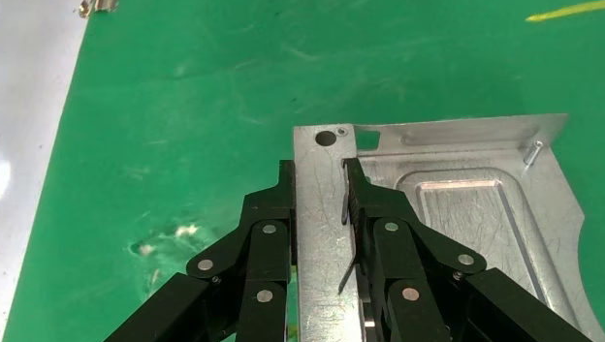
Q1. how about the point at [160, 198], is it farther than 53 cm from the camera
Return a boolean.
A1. false

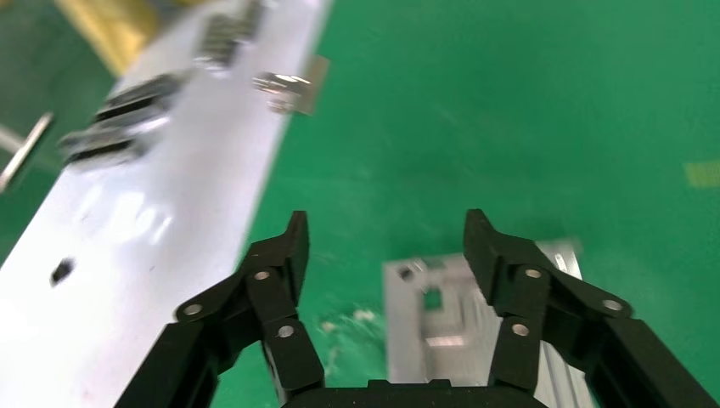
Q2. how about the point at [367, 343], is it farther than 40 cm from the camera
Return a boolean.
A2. false

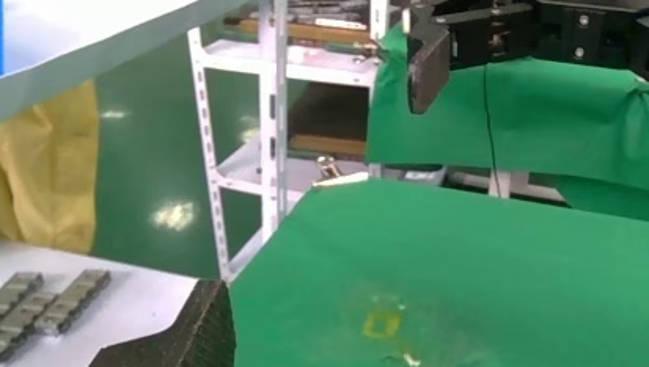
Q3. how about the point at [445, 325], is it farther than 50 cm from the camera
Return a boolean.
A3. true

